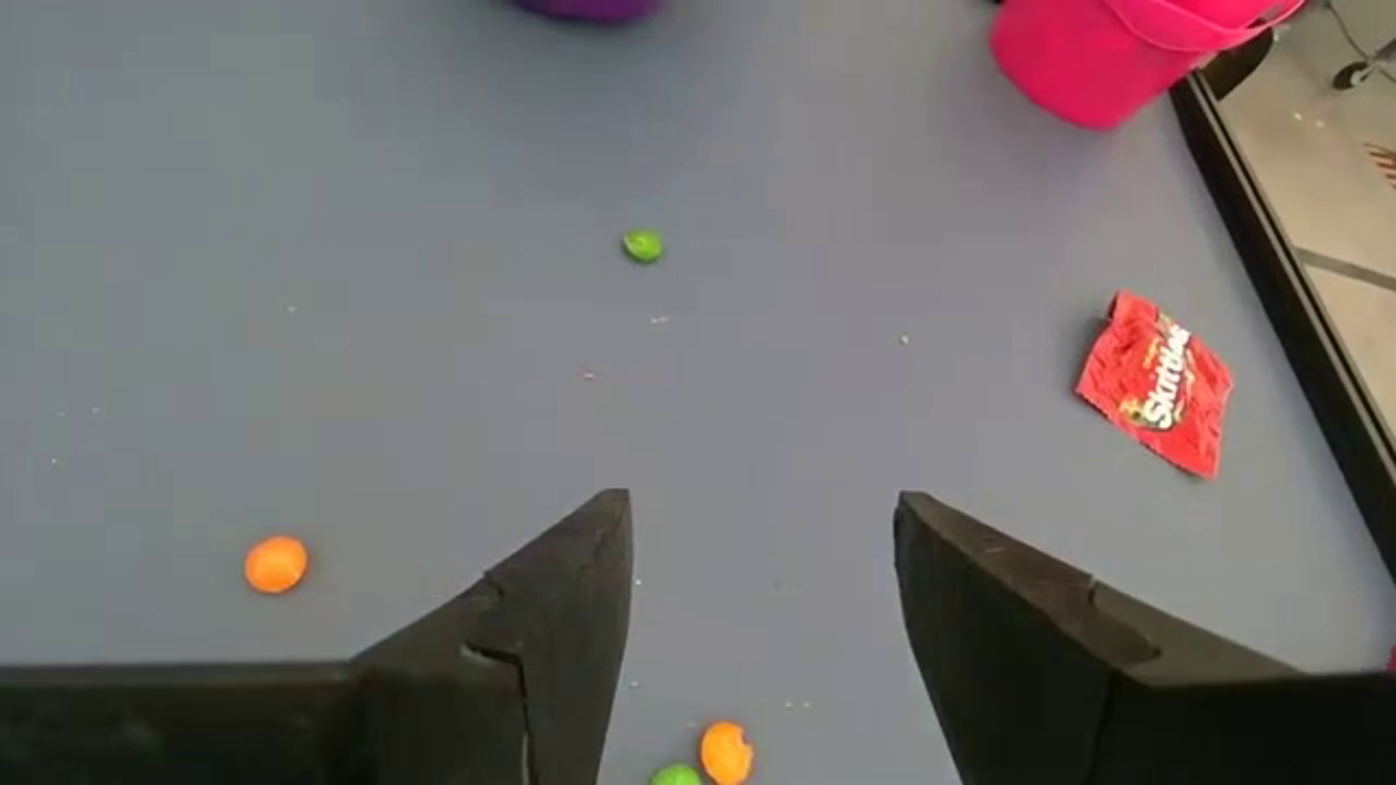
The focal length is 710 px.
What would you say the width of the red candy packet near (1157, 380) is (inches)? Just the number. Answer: 2.9
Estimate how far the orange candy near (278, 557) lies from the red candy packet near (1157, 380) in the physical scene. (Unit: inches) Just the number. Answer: 14.3
